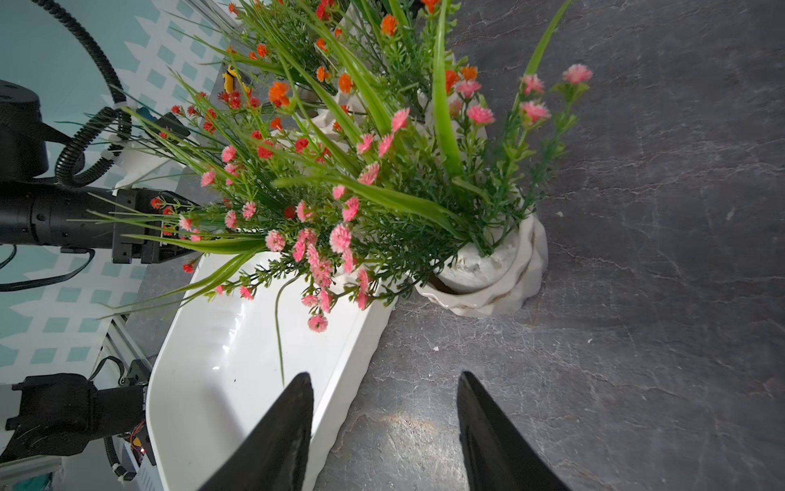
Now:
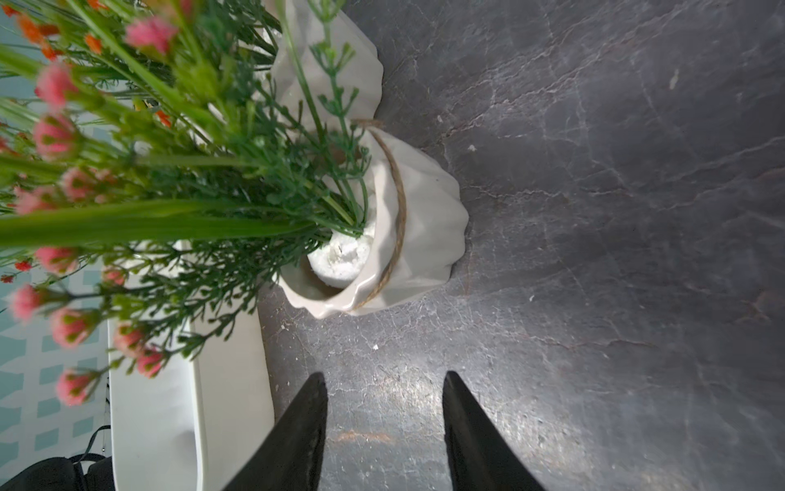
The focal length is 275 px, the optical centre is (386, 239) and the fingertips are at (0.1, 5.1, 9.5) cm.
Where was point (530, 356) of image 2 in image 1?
[580, 385]
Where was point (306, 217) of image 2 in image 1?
[469, 232]
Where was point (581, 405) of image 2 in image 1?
[616, 431]
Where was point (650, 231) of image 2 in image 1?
[695, 314]
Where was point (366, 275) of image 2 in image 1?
[502, 286]
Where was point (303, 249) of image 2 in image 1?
[452, 255]
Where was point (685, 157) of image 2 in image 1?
[729, 269]
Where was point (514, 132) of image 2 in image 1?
[598, 213]
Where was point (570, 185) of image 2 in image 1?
[637, 265]
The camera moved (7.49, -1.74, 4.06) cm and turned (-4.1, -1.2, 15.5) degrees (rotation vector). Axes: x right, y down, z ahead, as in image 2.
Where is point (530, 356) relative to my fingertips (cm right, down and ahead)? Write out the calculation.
In image 1: (580, 385)
Lens distortion: small
With the camera's turn undone = (580, 385) rotated by (4.1, 1.2, -15.5) degrees = (612, 307)
Shift in x = 612 - 530 = 82 px
Pixels from centre = 612 - 386 = 226 px
Depth = (focal length * move right - pixels from centre * move ahead) / shift = (275 * 7.49 - 226 * 4.06) / 82 = (2059.75 - 917.56) / 82 = 1142.19 / 82 = 13.9 cm
Right of the camera ≈ 7.3 cm
Down from the camera ≈ 5.5 cm
Offset = (right, down, depth) - fingertips = (7.3, 5.5, 13.9) - (0.1, 5.1, 9.5) = (7.2, 0.4, 4.4) cm
Would the fingertips close on that exact spot? no
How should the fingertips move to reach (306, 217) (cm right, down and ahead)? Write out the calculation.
In image 1: (469, 232)
Lens distortion: small
With the camera's turn undone = (469, 232) rotated by (4.1, 1.2, -15.5) degrees = (468, 189)
Shift in x = 468 - 306 = 162 px
Pixels from centre = 468 - 386 = 82 px
Depth = (focal length * move right - pixels from centre * move ahead) / shift = (275 * 7.49 - 82 * 4.06) / 162 = (2059.75 - 332.92) / 162 = 1726.83 / 162 = 10.7 cm
Right of the camera = (x - centre x) * depth / focal length = (306 - 386) * 10.7 / 275 = -3.1 cm
Down from the camera = (y - centre y) * depth / focal length = (217 - 239) * 10.7 / 275 = -0.9 cm
Offset = (right, down, depth) - fingertips = (-3.1, -0.9, 10.7) - (0.1, 5.1, 9.5) = (-3.2, -6.0, 1.2) cm
Would the fingertips close on that exact spot? no
